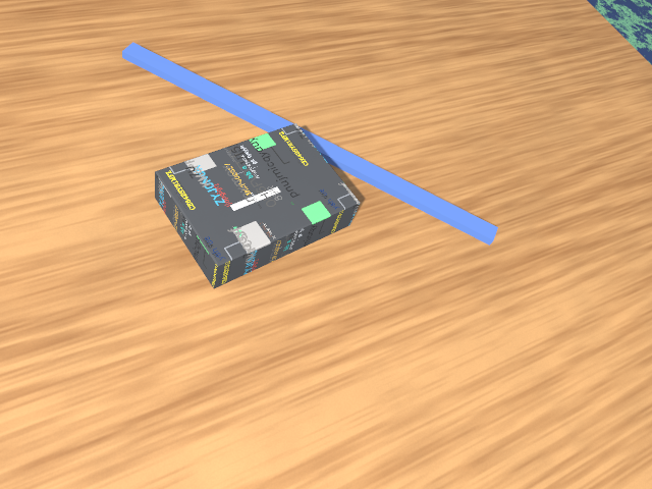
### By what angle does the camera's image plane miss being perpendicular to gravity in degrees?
36°

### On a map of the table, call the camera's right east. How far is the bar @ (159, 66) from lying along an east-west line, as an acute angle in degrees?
24°

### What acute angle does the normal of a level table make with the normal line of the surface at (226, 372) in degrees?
0°

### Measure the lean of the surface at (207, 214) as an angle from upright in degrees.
90°

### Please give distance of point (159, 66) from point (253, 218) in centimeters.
14 centimeters

